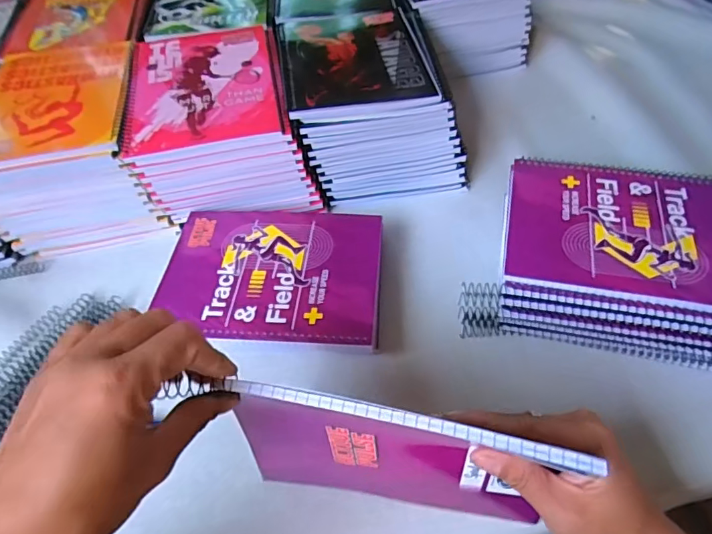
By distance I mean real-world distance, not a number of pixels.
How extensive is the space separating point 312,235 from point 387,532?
0.257 m

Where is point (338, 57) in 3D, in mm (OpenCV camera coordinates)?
(-18, -224, 512)

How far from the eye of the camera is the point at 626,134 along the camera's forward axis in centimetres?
56.8

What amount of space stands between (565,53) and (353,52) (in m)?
0.365

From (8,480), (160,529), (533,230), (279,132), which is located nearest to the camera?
(8,480)

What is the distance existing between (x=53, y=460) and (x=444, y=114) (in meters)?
0.422

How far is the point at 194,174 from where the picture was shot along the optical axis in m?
0.468

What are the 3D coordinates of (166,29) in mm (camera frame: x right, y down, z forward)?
(-230, -289, 581)

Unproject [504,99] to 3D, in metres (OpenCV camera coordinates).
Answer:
(0.198, -0.224, 0.640)

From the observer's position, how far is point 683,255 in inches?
14.88

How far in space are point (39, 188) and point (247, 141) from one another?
0.212 meters

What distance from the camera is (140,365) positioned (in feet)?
0.664

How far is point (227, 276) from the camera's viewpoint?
0.435 metres

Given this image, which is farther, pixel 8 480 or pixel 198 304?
pixel 198 304

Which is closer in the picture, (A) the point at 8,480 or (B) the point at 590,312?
(A) the point at 8,480

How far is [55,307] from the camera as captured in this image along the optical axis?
0.461 meters

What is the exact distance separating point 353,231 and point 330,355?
0.389ft

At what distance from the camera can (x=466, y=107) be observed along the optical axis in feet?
2.072

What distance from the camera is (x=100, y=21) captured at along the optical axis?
0.603 metres

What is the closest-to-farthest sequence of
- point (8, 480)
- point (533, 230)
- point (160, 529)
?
point (8, 480) → point (160, 529) → point (533, 230)

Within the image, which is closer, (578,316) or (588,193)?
(578,316)

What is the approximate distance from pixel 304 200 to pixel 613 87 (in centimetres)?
44.9

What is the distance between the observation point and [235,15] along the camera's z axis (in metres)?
0.594
